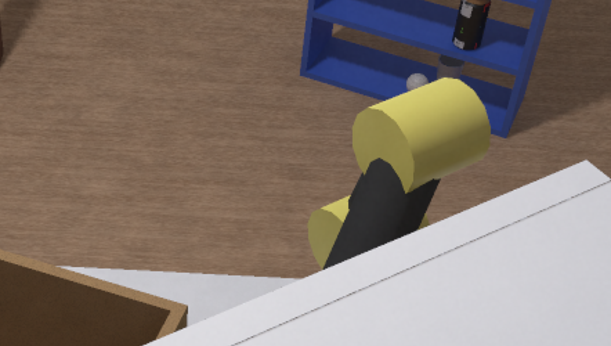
distance point (219, 140) and point (292, 197)
[feet]
=> Roughly 0.9 ft.
Taking 7 ft as the threshold, is point (320, 64) beyond it from the camera?
=> Yes.
Point (302, 147) is how far from the camera, in feet?
=> Roughly 8.7 ft.
distance camera point (292, 197)
[feet]
=> Roughly 8.3 ft.
Depth to point (224, 248), please. [feet]
=> Roughly 7.8 ft.
Guess how far point (191, 75) is from the lens. [feet]
=> Roughly 9.3 ft.
How far back from the lens is point (419, 256), in feet?
=> Roughly 1.4 ft.
